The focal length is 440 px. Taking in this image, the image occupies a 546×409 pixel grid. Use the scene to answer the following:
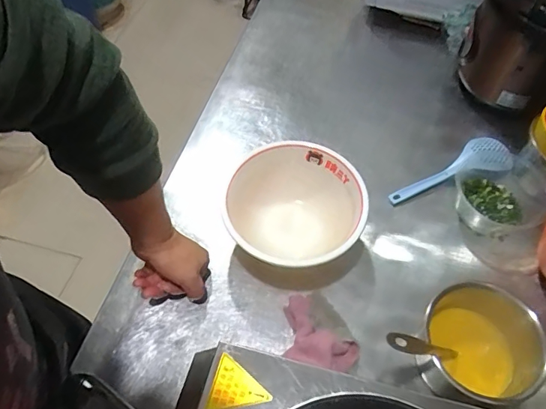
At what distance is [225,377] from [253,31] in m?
0.71

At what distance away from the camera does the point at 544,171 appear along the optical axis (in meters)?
0.68

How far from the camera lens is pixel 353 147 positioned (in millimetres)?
772

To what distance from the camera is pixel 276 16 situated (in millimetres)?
949

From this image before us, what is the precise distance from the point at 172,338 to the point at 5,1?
0.43m

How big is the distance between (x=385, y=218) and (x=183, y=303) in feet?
1.10

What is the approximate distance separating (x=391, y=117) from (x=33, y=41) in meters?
0.64

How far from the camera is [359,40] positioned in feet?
3.11

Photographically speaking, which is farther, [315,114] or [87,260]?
[87,260]

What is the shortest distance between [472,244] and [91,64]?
582 mm

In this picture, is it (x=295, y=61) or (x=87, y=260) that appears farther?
(x=87, y=260)

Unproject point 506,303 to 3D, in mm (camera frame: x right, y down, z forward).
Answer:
(283, 120, 525)

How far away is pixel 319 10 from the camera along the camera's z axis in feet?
3.19

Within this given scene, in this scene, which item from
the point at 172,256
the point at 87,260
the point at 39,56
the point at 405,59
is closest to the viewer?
the point at 39,56

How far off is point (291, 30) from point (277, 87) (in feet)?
0.62

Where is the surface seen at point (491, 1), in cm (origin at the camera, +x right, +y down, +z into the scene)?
(35.8, -33.3, 70.9)

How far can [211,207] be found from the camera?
810 millimetres

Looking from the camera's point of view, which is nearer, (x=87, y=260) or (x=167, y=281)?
(x=167, y=281)

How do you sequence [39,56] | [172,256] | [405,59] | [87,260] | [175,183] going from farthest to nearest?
[87,260] > [405,59] > [175,183] > [172,256] > [39,56]

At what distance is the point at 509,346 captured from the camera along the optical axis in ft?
1.74

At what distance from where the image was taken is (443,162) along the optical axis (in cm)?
72.6

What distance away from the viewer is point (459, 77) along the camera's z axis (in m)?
0.84

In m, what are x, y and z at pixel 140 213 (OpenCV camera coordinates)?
(-0.148, 0.010, 0.506)
